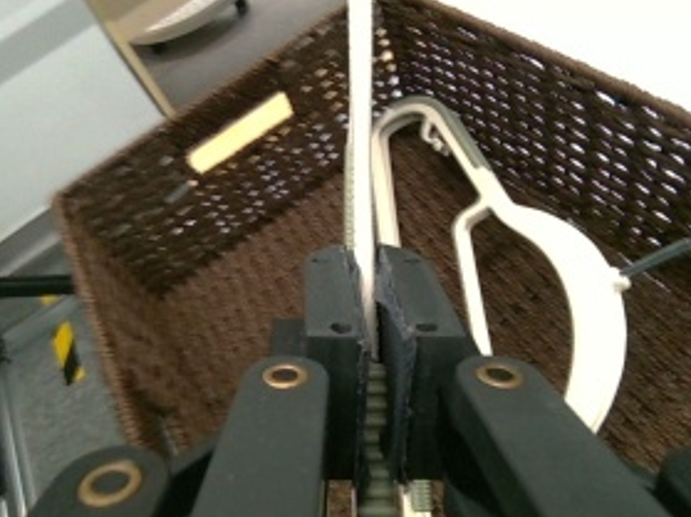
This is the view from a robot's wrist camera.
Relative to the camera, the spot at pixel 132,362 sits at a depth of 26 centimeters.
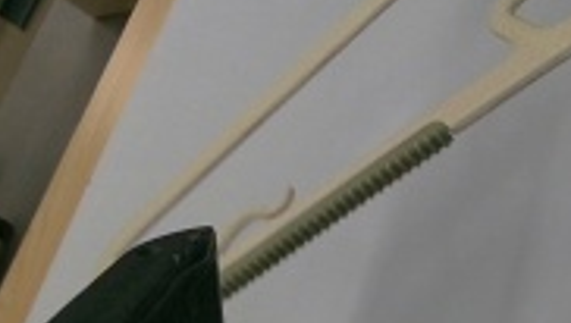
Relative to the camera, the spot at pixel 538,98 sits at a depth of 27 centimeters.
